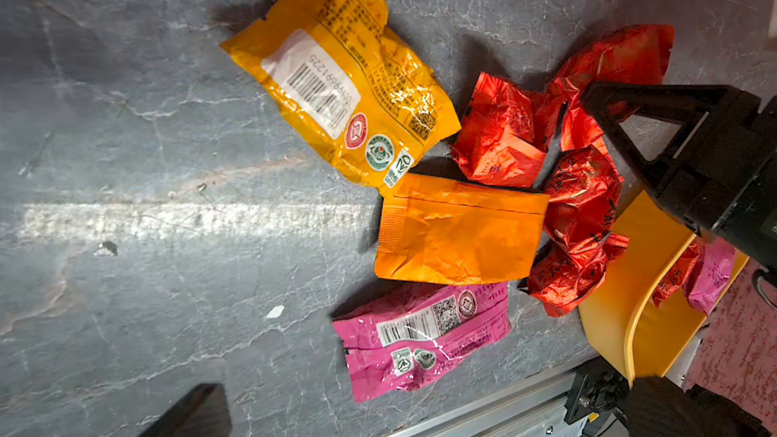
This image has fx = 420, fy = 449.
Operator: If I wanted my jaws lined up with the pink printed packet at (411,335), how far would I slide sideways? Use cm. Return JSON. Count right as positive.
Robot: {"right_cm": -1.0}
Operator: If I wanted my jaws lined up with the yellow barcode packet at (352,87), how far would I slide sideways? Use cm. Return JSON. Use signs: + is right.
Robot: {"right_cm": -2.9}
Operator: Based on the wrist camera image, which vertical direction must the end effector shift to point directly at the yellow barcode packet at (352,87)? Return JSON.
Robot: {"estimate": "up"}
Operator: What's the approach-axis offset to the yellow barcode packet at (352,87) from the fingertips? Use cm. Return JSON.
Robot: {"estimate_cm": 9.4}
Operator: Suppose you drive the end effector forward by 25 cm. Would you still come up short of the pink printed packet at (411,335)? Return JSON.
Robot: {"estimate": false}
